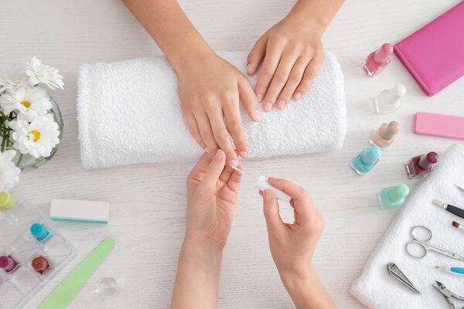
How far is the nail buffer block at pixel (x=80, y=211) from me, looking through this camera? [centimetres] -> 79.4 cm
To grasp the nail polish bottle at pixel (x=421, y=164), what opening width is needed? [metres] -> 0.031 m
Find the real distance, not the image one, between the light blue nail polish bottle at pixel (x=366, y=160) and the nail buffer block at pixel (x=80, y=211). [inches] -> 17.7 in
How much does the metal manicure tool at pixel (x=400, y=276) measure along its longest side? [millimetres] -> 66 mm
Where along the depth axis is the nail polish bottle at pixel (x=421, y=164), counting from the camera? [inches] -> 31.5 in
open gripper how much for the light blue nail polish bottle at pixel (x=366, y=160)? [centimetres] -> 2.8 cm
